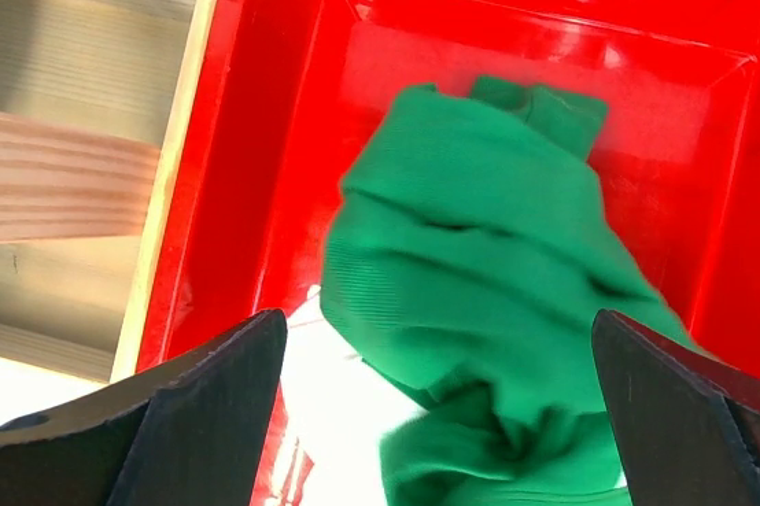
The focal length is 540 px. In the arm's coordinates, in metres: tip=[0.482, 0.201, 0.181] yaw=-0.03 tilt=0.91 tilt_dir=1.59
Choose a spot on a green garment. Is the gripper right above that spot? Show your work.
Green garment: at (476, 259)
Going straight down, the gripper lands at: (451, 307)
Gap right in the picture ≈ 0.009 m
Gap up in the picture ≈ 0.019 m
Picture right, in the arm's axes = (cos(yaw), sin(yaw)) = (cos(-0.03), sin(-0.03)) = (1.000, -0.030)
Picture up, in the arm's axes = (-sin(yaw), cos(yaw)) = (0.030, 1.000)
Move = gap right * picture right + gap up * picture up = 0.009 * (1.000, -0.030) + 0.019 * (0.030, 1.000) = (0.010, 0.019) m
Goal = tip + move = (0.482, 0.201) + (0.010, 0.019) = (0.492, 0.220) m
Distance to move = sqrt(0.010^2 + 0.019^2) = 0.021 m
Lined up (within 0.02 m)? 0.021 >= 0.02, so no
